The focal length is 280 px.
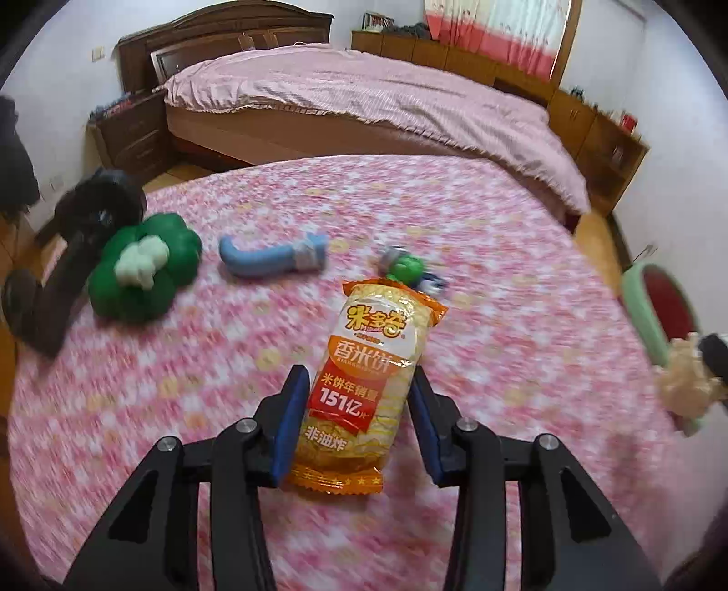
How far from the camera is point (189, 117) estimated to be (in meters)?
0.955

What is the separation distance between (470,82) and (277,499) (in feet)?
6.944

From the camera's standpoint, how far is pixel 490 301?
0.570 ft

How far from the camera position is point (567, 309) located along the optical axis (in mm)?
177

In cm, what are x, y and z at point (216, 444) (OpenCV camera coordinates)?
(-4.1, 4.1, 6.5)

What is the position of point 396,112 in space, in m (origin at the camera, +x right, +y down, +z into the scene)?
(0.107, -0.551, 0.681)

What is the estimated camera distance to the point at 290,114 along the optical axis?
764 millimetres

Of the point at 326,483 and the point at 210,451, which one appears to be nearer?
the point at 210,451

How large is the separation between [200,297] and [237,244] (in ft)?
0.163

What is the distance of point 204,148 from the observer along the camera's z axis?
1101 mm

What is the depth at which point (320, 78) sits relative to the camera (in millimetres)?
900

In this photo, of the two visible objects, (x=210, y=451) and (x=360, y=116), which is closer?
(x=210, y=451)

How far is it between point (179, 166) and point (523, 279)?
5.911 feet

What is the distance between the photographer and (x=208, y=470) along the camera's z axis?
0.205 feet

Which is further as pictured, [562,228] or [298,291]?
[562,228]

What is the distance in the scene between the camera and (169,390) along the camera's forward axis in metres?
0.117

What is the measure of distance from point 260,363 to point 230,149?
4.059 feet

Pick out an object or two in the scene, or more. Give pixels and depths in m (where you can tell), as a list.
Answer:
- pink floral table cover (501, 282): 0.186 m
- green plush toy (144, 268): 0.121 m
- black dumbbell (78, 255)
- blue tube-shaped toy (273, 257): 0.160 m
- orange rice-cracker snack bag (371, 387): 0.101 m
